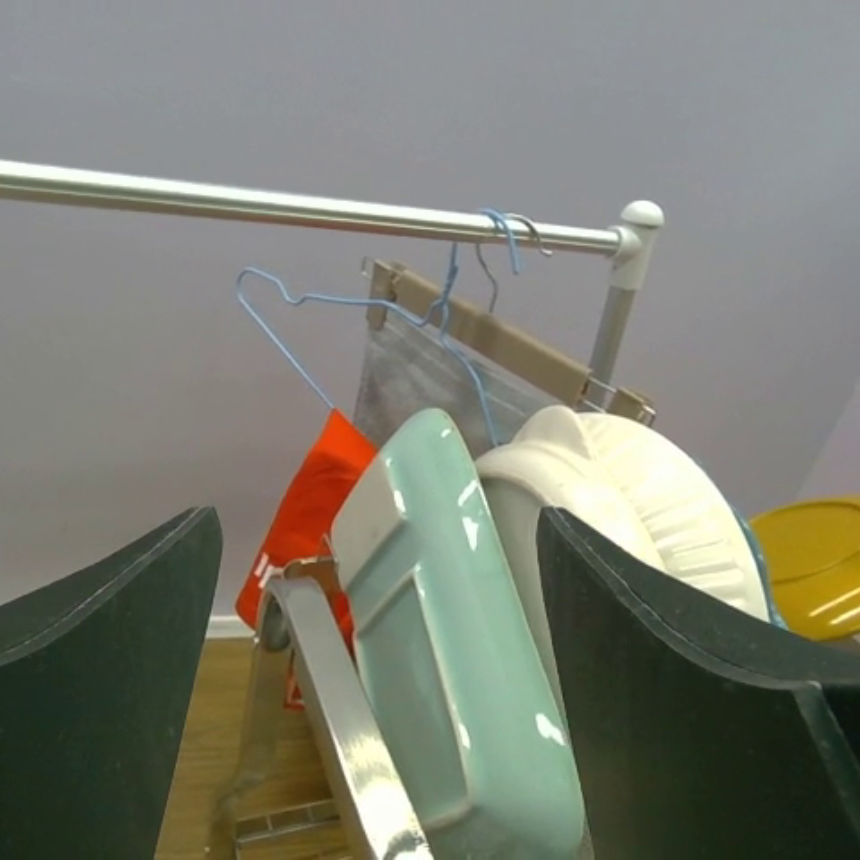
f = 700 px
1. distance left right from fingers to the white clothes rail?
The TCP must translate sideways to align with the white clothes rail, by 7.4 inches left.
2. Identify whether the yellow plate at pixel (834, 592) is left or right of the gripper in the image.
With the gripper as reference, the yellow plate sits to the right.
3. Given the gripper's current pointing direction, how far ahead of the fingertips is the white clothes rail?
Measured along the approach axis, the fingertips are short of the white clothes rail by 9.5 inches.
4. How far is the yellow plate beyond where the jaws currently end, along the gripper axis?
Measured along the approach axis, the fingertips are short of the yellow plate by 3.0 inches.
